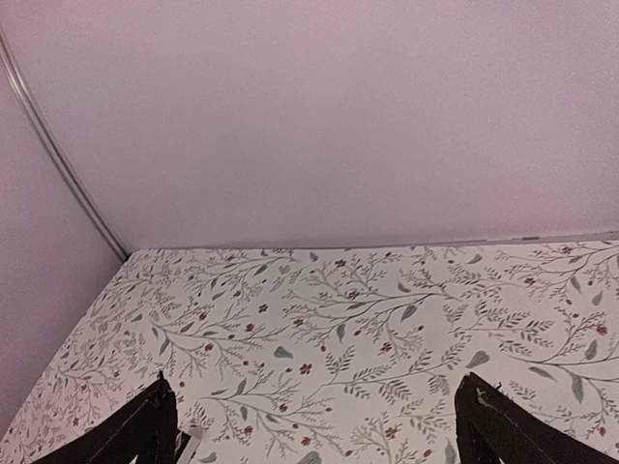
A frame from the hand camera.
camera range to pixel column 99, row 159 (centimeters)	63.5
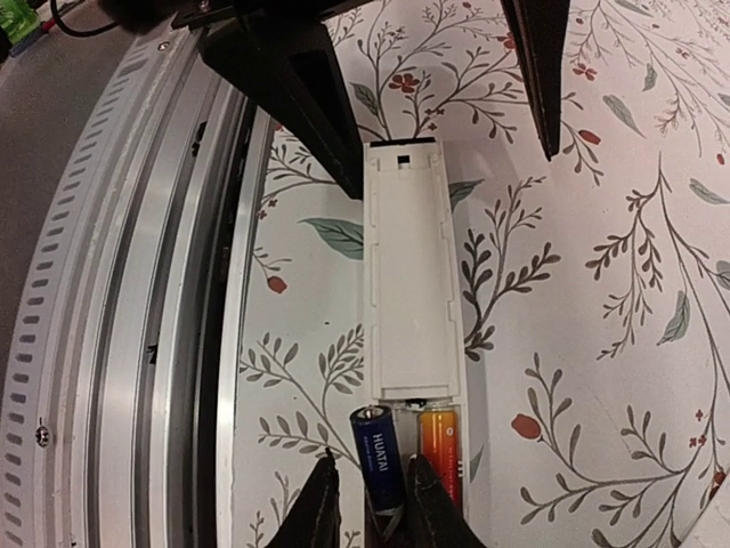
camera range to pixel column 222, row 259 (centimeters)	16.0
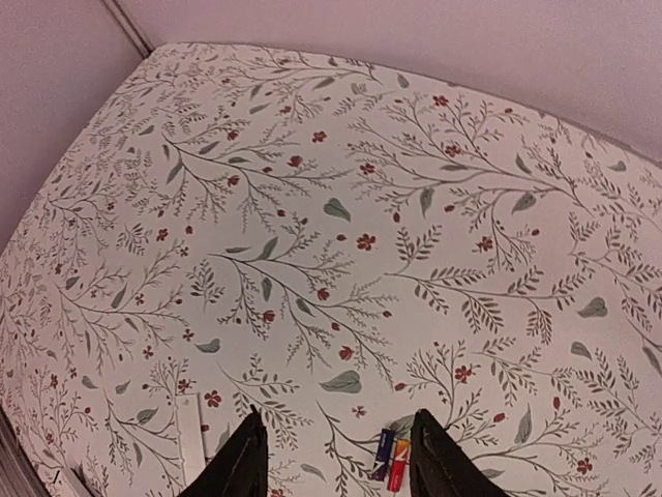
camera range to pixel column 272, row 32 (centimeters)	46.4
